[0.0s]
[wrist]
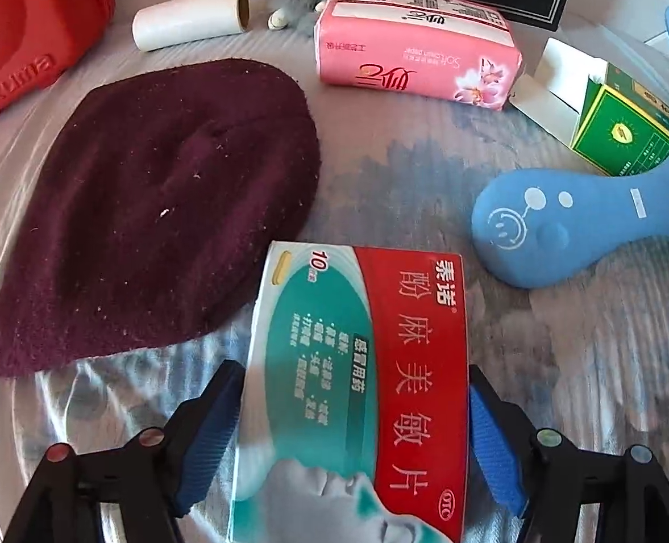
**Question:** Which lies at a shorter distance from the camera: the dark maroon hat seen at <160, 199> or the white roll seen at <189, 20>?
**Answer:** the dark maroon hat

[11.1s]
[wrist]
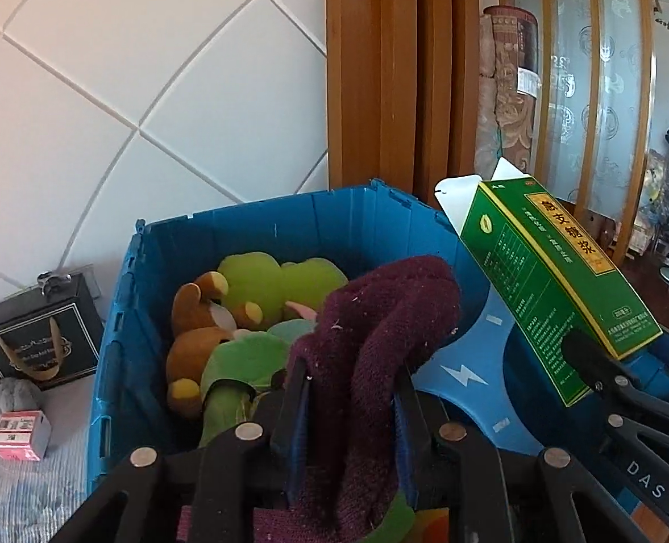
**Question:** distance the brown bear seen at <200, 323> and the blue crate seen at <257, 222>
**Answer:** 22.0 cm

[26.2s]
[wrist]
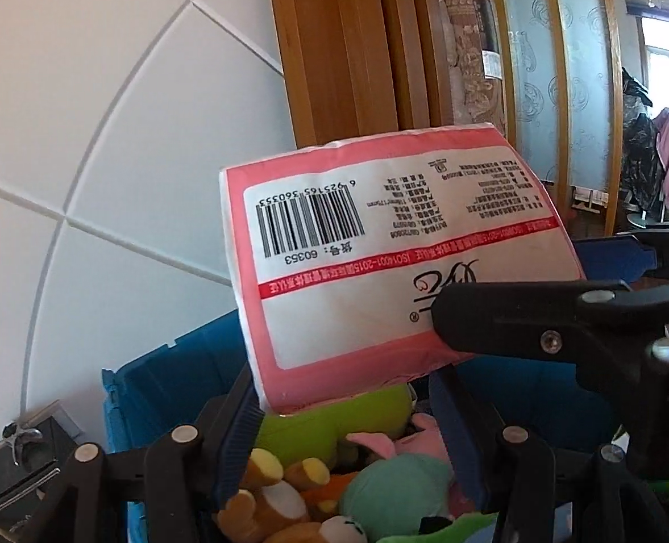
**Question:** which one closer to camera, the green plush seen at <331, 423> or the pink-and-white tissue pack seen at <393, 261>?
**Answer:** the pink-and-white tissue pack

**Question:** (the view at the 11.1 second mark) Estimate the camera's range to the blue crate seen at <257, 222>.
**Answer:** 53.5 cm

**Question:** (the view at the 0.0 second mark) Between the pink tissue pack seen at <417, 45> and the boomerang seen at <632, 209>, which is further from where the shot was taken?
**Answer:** the pink tissue pack

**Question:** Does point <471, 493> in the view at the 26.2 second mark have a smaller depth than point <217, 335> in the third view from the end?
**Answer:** yep

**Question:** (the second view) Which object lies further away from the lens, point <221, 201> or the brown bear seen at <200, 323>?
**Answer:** point <221, 201>

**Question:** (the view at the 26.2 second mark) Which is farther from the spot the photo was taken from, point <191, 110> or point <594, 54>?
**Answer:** point <594, 54>

